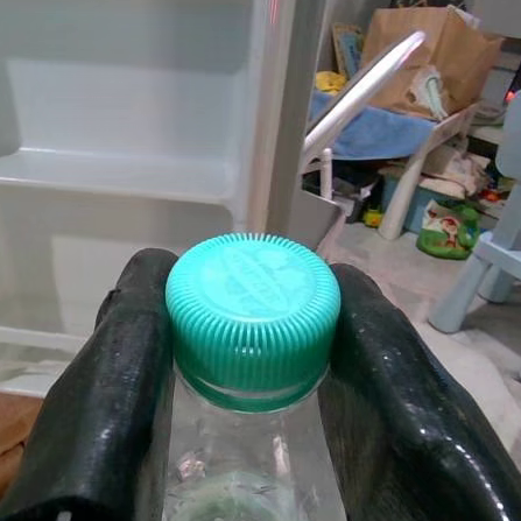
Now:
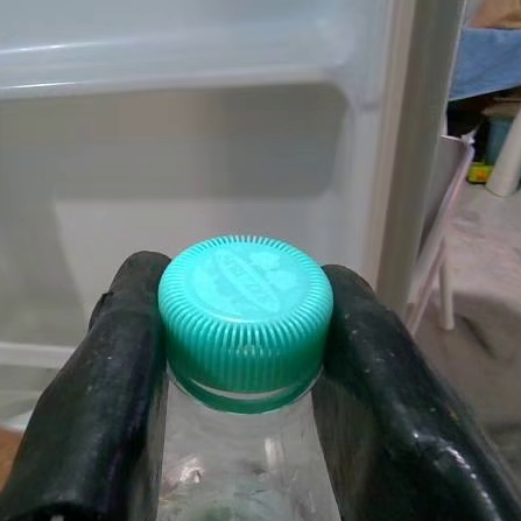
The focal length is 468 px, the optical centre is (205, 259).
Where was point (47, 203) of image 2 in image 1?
[48, 236]
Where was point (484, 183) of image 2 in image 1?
[376, 227]
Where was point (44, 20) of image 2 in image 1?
[69, 137]
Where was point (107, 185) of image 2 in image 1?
[92, 231]
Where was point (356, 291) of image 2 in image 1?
on the gripper
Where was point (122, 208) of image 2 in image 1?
[100, 245]
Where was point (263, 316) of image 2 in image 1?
moved
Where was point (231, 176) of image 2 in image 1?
[170, 236]
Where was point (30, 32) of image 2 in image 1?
[59, 142]
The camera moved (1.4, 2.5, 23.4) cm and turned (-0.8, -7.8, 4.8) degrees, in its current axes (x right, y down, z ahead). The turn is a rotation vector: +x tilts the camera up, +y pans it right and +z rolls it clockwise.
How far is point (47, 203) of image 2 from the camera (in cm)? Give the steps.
Same point in image 1: (48, 236)
Lens distortion: small
With the camera's turn undone = (48, 236) rotated by (0.8, 7.8, -4.8) degrees = (114, 241)
Shift in x = 114 - 47 = 67 px
Pixels from centre = 114 - 205 = -91 px
Depth = (focal length * move right - pixels from centre * move ahead) / shift = (468 * 1.4 - (-91) * 23.4) / 67 = (655.2 - (-2129.4)) / 67 = 2784.6 / 67 = 41.6 cm
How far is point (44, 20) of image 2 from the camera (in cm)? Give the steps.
Same point in image 1: (69, 137)
Lens distortion: small
With the camera's turn undone = (69, 137) rotated by (0.8, 7.8, -4.8) degrees = (126, 143)
Shift in y = 143 - 20 = 123 px
Pixels from centre = 143 - 259 = -116 px
Depth = (focal length * move down - pixels from centre * move ahead) / shift = (468 * 2.5 - (-116) * 23.4) / 123 = (1170 - (-2714.4)) / 123 = 3884.4 / 123 = 31.6 cm
